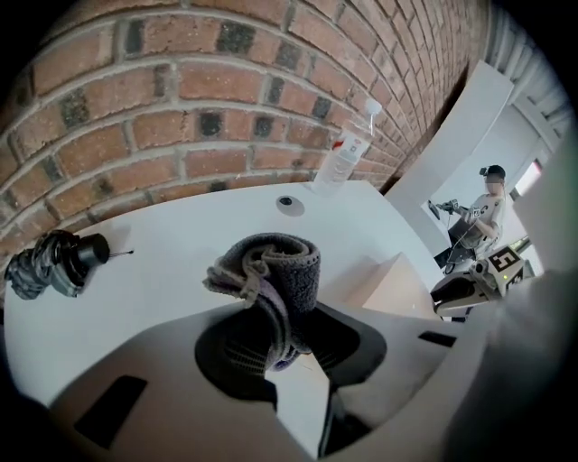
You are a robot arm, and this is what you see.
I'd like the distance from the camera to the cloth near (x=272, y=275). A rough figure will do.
approx. 8 cm

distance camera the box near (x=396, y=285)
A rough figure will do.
approx. 15 cm

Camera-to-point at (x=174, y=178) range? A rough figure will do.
approx. 17 cm

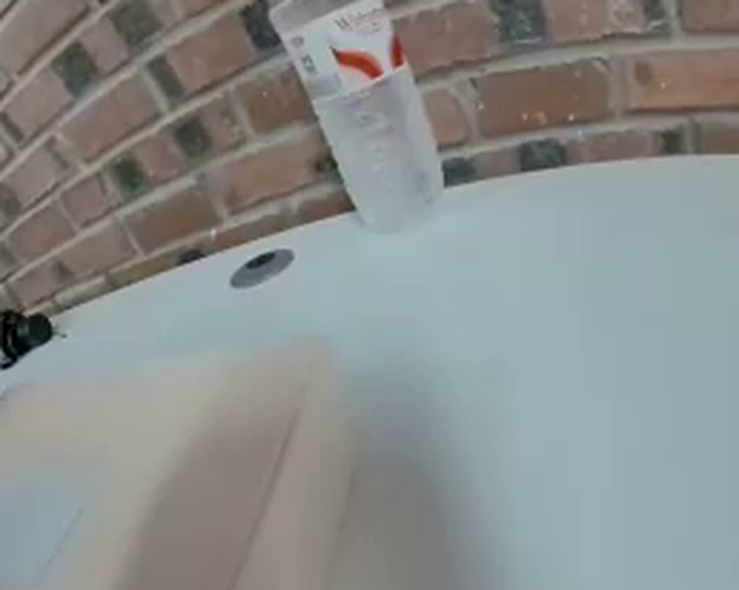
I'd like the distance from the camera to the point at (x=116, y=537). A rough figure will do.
approx. 9 cm

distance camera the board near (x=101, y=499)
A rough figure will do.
approx. 10 cm

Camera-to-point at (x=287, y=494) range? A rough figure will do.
approx. 12 cm

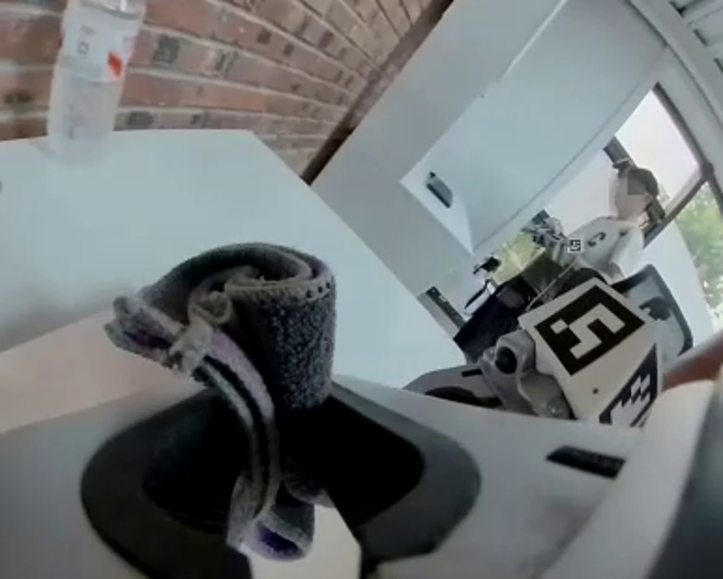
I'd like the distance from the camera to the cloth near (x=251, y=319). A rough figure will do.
approx. 7 cm

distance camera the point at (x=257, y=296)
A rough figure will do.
approx. 7 cm

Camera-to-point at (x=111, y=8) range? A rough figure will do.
approx. 9 cm

